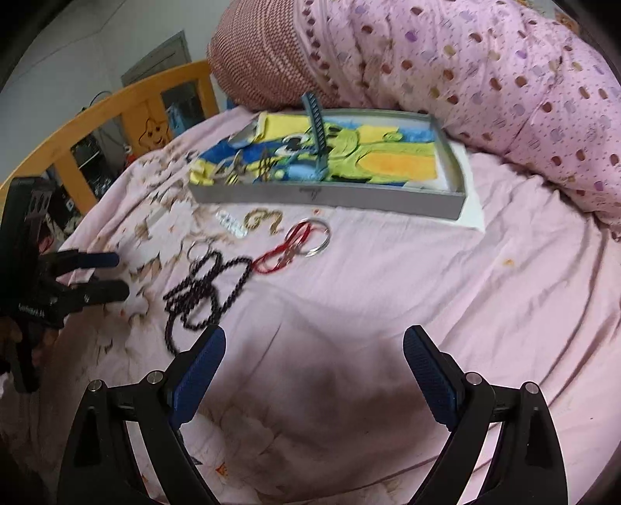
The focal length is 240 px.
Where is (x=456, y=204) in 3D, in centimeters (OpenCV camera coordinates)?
(14.5, -5.7, 20.3)

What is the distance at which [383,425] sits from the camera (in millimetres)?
115

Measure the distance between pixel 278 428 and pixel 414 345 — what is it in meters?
0.10

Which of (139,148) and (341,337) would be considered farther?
(139,148)

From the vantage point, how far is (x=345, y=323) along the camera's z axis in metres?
0.17

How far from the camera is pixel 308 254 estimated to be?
21.4 cm

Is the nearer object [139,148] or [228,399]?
[228,399]

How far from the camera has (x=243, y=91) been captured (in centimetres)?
47.8

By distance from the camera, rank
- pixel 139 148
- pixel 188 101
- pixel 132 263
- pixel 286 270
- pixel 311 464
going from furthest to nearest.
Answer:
pixel 188 101 → pixel 139 148 → pixel 132 263 → pixel 286 270 → pixel 311 464

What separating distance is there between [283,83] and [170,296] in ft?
1.51

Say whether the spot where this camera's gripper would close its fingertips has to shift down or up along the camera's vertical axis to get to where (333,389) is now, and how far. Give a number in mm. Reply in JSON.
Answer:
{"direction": "down", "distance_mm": 44}

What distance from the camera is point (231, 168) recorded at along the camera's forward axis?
289 mm

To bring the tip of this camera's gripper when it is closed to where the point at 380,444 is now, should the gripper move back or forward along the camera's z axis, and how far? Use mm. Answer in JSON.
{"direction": "back", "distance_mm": 22}

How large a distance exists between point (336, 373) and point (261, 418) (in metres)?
0.06

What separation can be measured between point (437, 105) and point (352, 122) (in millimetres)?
161

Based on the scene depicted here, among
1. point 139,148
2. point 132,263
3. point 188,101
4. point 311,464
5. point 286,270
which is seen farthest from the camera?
point 188,101

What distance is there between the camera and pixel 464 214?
8.84 inches

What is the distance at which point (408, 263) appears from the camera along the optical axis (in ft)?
0.63

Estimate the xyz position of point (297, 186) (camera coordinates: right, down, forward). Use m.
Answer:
(-0.015, -0.079, 0.241)

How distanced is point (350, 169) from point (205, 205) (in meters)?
0.20

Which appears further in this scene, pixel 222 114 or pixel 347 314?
pixel 222 114

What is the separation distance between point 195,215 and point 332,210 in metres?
0.18

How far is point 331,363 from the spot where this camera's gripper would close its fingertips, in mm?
36

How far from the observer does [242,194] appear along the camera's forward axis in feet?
0.89

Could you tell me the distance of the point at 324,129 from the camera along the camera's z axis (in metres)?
0.24

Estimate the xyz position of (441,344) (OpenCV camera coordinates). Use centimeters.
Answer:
(9.0, 5.8, 14.2)

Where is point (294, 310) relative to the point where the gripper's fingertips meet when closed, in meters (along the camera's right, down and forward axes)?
(-0.014, 0.000, 0.047)
